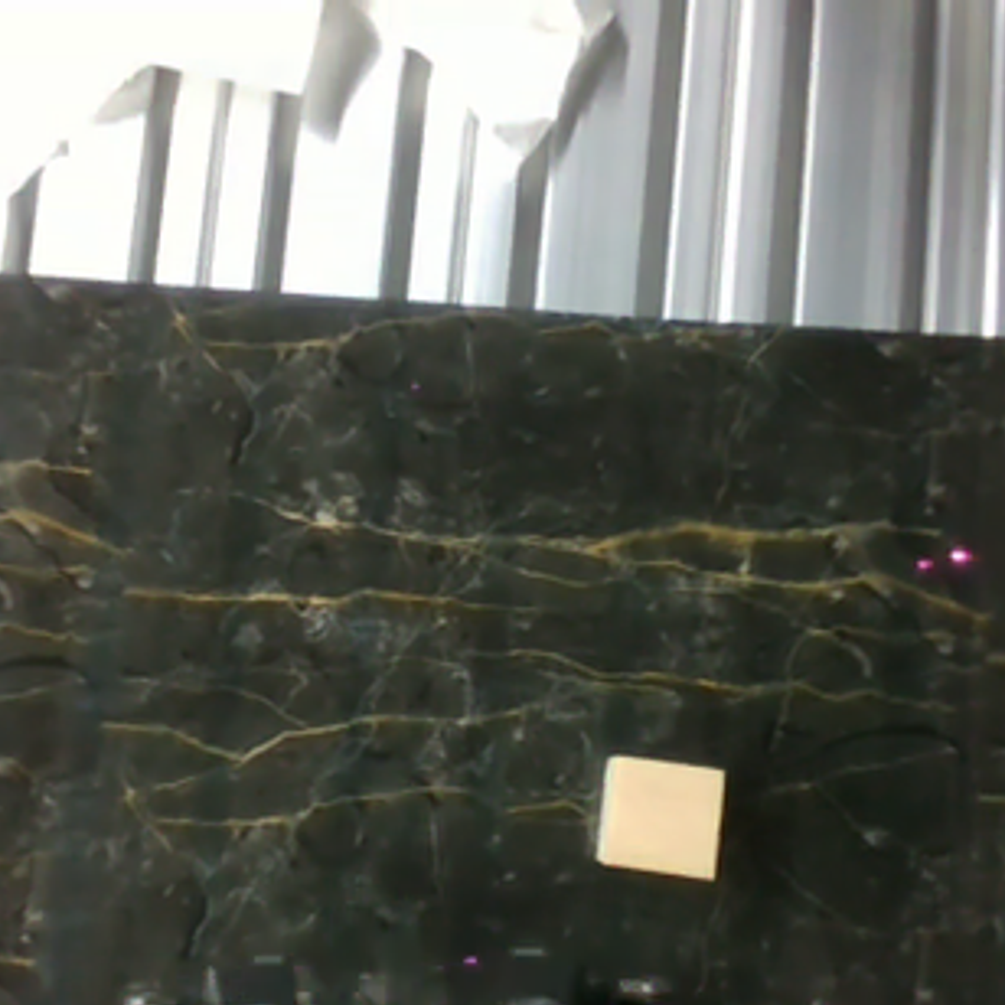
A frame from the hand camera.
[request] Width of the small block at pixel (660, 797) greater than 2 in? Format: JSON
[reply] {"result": false}
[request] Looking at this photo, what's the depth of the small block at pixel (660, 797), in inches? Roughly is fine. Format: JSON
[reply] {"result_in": 16}
